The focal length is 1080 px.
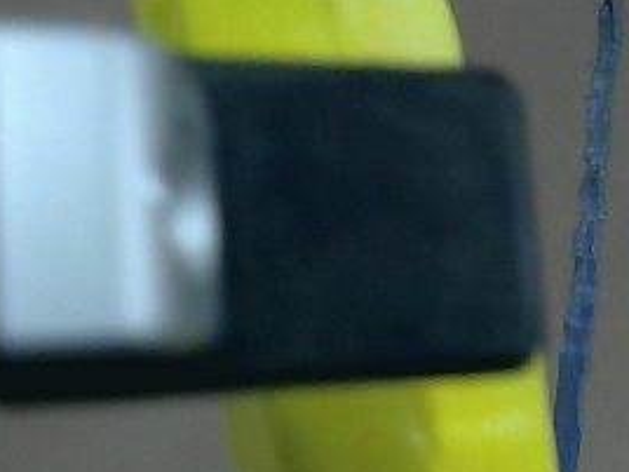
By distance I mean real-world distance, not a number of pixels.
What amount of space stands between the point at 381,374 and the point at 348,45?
0.050 m

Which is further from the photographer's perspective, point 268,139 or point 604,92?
point 604,92

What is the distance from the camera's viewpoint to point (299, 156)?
8.0cm

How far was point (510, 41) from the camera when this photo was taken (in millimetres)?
372

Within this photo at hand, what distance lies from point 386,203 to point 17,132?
0.027 meters

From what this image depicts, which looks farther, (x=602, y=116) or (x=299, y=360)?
(x=602, y=116)

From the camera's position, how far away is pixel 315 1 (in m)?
0.119

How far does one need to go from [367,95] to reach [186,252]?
0.74 inches

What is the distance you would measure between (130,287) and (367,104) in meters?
0.023

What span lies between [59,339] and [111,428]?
0.374 metres

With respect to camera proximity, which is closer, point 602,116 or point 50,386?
point 50,386

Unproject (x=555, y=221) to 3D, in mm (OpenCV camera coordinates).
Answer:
(82, -5, 370)

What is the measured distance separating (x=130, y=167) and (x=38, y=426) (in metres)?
0.394

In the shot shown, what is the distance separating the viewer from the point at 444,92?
3.33 inches

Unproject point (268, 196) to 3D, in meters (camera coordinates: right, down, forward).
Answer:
(-0.003, -0.003, 0.079)

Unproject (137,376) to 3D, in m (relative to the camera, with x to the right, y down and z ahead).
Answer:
(-0.012, 0.010, 0.075)

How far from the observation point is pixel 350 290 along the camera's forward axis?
0.080 meters

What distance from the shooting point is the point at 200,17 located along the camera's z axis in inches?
4.61

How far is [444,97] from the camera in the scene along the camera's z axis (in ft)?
0.277

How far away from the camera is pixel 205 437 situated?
1.377 feet

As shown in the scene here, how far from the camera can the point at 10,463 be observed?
0.452m
